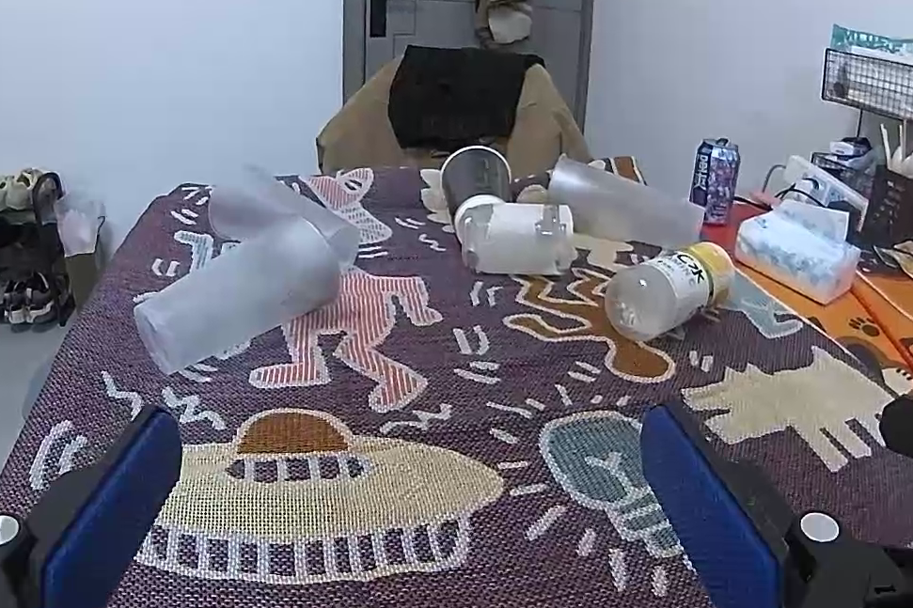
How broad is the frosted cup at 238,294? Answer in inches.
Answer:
2.7
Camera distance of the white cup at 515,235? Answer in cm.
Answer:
54.2
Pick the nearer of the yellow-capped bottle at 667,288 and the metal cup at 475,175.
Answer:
yellow-capped bottle
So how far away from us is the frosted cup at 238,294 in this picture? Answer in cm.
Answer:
42.3
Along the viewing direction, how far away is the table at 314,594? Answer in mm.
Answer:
241
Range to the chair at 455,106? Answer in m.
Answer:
1.224
